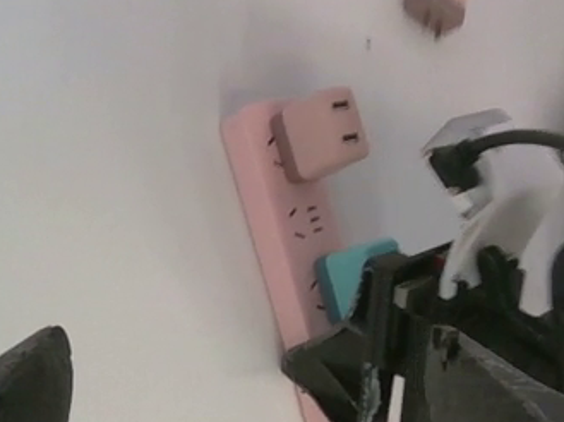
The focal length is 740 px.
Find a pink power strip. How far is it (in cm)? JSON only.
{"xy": [285, 208], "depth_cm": 41.5}
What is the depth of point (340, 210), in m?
0.474
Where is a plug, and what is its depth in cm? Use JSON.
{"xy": [319, 136], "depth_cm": 38.8}
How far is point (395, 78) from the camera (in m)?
0.528
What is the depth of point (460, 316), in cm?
31.2
